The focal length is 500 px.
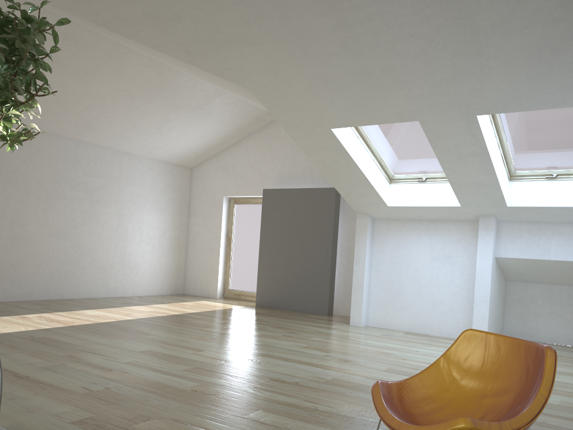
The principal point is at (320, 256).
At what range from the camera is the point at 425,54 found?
13.9 ft

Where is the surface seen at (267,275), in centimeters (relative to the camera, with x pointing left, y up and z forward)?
(101, -36, 938)

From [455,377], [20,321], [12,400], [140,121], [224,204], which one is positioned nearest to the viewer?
[455,377]

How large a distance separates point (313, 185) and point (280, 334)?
376 cm

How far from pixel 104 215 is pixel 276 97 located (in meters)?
5.28

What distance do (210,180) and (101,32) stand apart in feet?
15.8

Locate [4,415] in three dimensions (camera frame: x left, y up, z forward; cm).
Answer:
(182, -92, 286)

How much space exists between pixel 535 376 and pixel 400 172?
5120 mm

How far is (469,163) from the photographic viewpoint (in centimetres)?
559

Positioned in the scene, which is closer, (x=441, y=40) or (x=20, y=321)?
(x=441, y=40)

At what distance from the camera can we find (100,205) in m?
9.09

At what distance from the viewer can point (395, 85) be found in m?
4.70

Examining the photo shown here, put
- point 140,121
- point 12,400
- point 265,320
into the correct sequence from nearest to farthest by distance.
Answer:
point 12,400 < point 265,320 < point 140,121

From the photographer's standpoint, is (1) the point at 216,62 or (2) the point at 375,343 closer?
(1) the point at 216,62

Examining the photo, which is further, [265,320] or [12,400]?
[265,320]

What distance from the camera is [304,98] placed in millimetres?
5256

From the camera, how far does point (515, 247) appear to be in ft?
21.6

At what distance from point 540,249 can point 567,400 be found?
2855 millimetres

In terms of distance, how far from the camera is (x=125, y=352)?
471 cm

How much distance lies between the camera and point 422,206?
22.6 feet

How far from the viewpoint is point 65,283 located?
8613 millimetres

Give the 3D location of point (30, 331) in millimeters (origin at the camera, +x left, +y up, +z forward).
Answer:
(3180, -827, 5439)

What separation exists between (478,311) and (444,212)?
1423 mm
